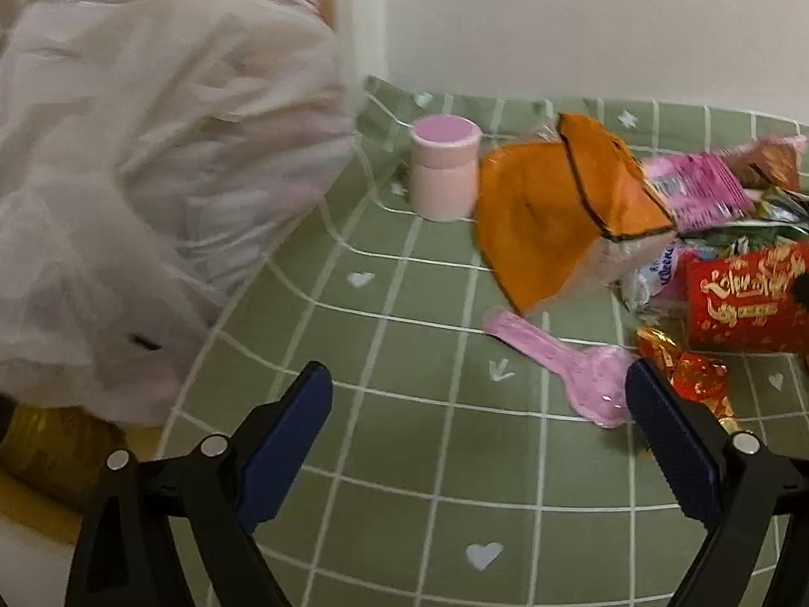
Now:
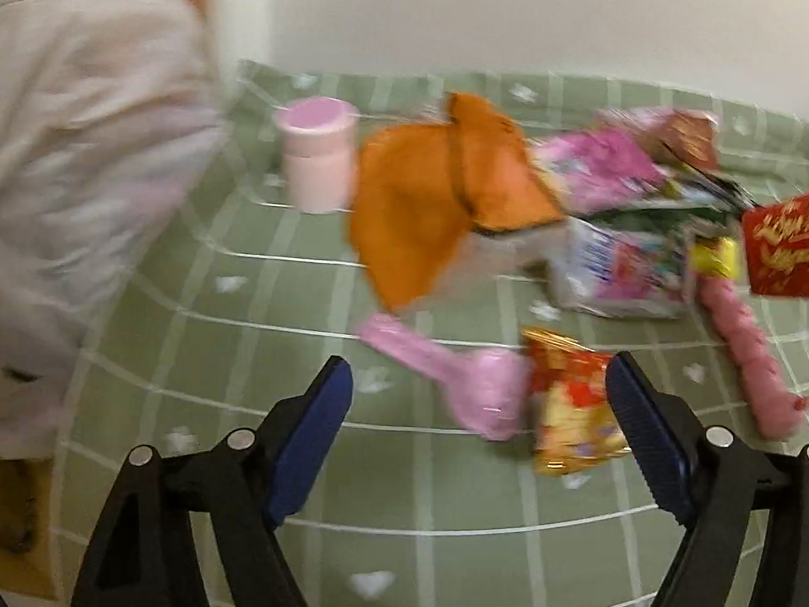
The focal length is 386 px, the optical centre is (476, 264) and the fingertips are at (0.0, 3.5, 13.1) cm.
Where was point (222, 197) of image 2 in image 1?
[355, 200]
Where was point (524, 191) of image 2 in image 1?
[639, 203]
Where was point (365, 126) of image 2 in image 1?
[485, 144]
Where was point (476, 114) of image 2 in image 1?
[592, 134]
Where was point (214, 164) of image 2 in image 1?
[350, 169]
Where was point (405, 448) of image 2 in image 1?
[522, 431]
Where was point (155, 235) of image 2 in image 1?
[292, 229]
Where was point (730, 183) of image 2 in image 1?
out of view
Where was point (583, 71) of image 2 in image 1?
[681, 100]
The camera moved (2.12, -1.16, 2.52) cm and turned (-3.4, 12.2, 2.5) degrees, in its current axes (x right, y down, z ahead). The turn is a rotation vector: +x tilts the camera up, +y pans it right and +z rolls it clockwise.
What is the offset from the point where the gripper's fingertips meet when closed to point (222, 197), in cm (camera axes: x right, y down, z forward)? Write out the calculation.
Match in image 1: (355, 200)
Lens distortion: too large to triangulate
Estimated depth ≈ 20.9 cm
Right of the camera ≈ -16.6 cm
Down from the camera ≈ -4.4 cm
Offset = (right, down, depth) − fingertips = (-16.6, -4.4, 20.9) − (0.0, 3.5, 13.1) = (-16.6, -7.9, 7.8) cm
Between the fingers? no
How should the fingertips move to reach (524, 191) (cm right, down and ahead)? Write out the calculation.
Match in image 1: (639, 203)
Lens distortion: too large to triangulate
Estimated depth ≈ 18.5 cm
Right of the camera = (x − centre x) × depth / focal length = (524 − 476) × 18.5 / 386 = 2.3 cm
Down from the camera = (y − centre y) × depth / focal length = (191 − 264) × 18.5 / 386 = -3.5 cm
Offset = (right, down, depth) − fingertips = (2.3, -3.5, 18.5) − (0.0, 3.5, 13.1) = (2.3, -7.0, 5.4) cm
Between the fingers? no
